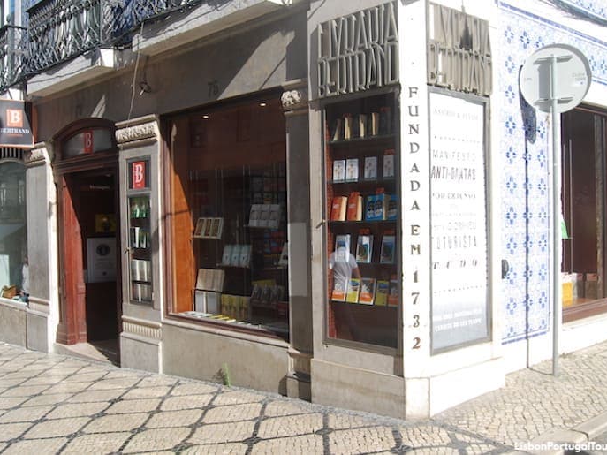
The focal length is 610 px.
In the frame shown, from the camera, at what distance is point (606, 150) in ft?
25.5

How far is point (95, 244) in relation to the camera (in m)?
10.1

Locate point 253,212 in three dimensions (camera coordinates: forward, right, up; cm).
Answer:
(710, -58, 17)

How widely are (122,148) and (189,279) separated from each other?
2.04 m

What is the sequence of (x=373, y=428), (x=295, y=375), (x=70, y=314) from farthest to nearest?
(x=70, y=314) → (x=295, y=375) → (x=373, y=428)

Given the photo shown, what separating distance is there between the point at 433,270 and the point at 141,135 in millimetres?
4465

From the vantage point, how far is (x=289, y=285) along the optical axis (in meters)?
6.20

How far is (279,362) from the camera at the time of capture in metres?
6.23

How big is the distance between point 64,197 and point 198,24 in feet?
14.5

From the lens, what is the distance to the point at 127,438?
17.3 feet

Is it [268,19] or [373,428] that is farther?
[268,19]

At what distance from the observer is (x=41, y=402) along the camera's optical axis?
22.3 feet

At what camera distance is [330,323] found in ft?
18.8

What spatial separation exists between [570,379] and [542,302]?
0.98 meters

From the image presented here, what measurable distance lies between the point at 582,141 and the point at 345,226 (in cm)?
405

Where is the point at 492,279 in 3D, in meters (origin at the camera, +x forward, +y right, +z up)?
(5.70, 1.76, -0.49)

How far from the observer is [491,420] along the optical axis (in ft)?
16.2

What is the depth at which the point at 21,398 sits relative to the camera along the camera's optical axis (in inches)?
277

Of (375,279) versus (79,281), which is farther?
(79,281)

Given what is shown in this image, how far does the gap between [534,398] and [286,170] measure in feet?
10.5

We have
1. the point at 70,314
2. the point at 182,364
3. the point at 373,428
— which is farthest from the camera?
the point at 70,314

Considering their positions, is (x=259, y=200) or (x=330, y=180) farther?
(x=259, y=200)

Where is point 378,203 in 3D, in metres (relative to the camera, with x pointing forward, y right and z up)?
(5.50, 0.67, 0.21)
